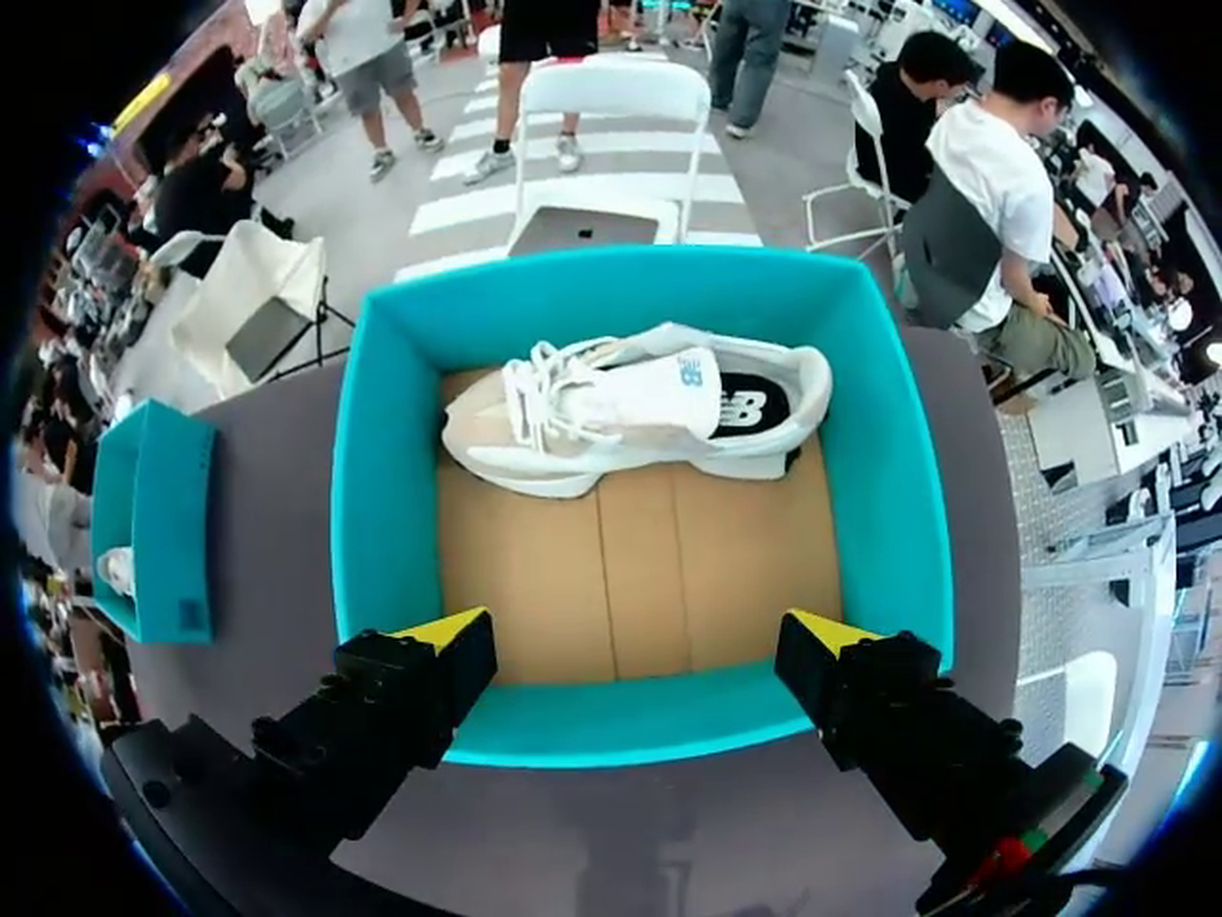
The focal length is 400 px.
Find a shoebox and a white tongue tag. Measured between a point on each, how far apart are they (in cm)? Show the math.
Shoebox: pixel (638, 597), depth ≈ 31.4 cm
White tongue tag: pixel (669, 390), depth ≈ 24.6 cm
Offset in the image plane ≈ 15.3 cm
Depth offset = 31.4 − 24.6 = 6.8 cm
Distance = √(offset in the image plane² + depth offset²) = √(15.3² + 6.8²) = 16.7 cm
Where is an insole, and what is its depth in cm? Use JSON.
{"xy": [753, 402], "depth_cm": 30.4}
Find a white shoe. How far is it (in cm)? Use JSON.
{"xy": [569, 157], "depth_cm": 139.6}
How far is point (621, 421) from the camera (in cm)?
24.8
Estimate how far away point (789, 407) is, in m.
0.302
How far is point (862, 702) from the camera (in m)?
0.064
